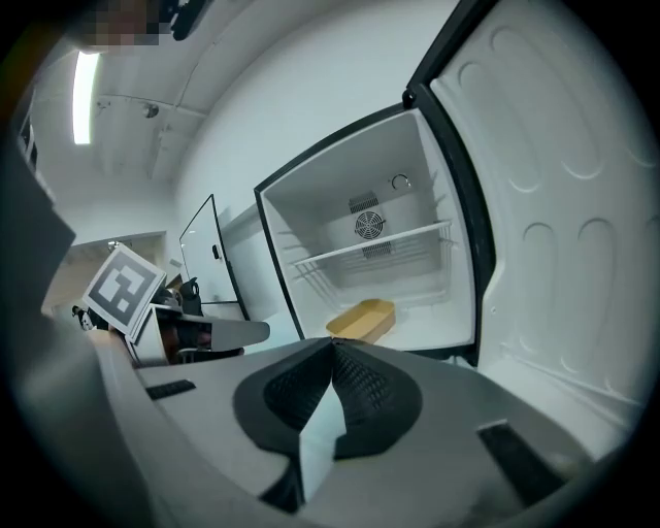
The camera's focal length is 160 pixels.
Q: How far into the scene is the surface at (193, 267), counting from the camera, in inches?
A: approx. 58.0 in
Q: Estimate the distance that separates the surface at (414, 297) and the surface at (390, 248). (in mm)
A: approx. 167 mm
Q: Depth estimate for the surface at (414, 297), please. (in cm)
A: approx. 43.4 cm
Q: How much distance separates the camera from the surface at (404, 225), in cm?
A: approx. 41.0 cm
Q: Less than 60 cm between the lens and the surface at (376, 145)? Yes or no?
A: yes
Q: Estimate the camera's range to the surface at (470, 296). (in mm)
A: approx. 200 mm
